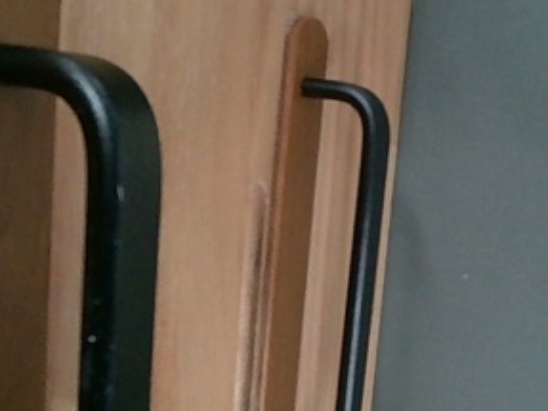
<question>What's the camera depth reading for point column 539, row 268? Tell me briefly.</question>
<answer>Looks like 36.0 cm.</answer>
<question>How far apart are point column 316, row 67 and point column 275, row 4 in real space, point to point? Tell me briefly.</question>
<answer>Somewhere around 3.8 cm.</answer>
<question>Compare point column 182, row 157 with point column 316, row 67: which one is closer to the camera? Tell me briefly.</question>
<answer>Point column 182, row 157.</answer>
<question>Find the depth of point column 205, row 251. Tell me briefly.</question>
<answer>Approximately 21.6 cm.</answer>
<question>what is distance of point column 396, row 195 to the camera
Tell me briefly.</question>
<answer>I'd say 39.2 cm.</answer>
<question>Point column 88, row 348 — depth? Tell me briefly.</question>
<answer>12.6 cm.</answer>
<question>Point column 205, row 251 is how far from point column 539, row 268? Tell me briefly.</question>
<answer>21.1 cm or so.</answer>
